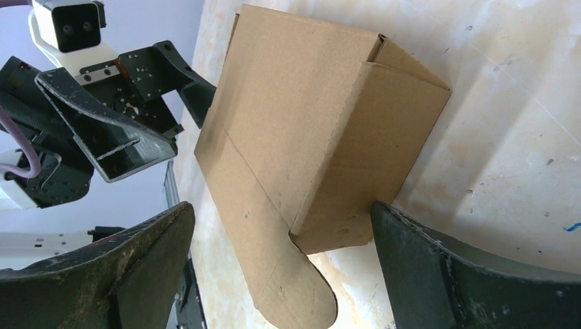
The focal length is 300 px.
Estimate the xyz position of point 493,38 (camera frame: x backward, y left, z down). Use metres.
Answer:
(-0.119, -0.082, -0.052)

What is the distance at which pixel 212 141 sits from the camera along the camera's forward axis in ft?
0.81

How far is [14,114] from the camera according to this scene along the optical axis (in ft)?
0.95

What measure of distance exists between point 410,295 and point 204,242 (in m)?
0.39

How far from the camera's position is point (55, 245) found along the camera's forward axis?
17.88 inches

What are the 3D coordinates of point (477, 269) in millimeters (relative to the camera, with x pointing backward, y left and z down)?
(-68, -43, 24)

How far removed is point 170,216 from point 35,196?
0.34 m

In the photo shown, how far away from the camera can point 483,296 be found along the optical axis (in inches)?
2.56

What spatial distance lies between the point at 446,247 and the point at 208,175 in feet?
0.64

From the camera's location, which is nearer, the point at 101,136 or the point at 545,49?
the point at 545,49

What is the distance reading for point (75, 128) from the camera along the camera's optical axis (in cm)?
24.2

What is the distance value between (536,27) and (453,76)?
32 mm

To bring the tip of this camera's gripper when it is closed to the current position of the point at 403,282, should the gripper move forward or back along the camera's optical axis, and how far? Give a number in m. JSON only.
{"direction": "back", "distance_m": 0.041}

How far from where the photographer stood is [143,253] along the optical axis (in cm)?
9.5

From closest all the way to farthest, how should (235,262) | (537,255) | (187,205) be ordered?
(537,255), (187,205), (235,262)

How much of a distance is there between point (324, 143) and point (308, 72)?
0.04 metres

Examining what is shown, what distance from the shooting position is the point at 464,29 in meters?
0.13

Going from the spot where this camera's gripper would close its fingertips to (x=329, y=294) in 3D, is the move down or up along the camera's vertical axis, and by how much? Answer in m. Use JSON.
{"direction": "down", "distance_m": 0.031}

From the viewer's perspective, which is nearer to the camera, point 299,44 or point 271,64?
point 299,44

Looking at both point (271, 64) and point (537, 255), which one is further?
point (271, 64)

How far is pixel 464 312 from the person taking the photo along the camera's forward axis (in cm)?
7.2

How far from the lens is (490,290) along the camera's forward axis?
0.206ft

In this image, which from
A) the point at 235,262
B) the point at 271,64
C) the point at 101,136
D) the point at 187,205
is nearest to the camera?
the point at 187,205

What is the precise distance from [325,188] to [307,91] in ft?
0.15

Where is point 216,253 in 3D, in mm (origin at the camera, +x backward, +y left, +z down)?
(-397, 100, 117)

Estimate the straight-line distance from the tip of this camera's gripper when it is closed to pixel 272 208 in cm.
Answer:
0.6

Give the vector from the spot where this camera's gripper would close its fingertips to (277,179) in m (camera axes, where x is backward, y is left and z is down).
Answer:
(-0.002, 0.003, -0.014)
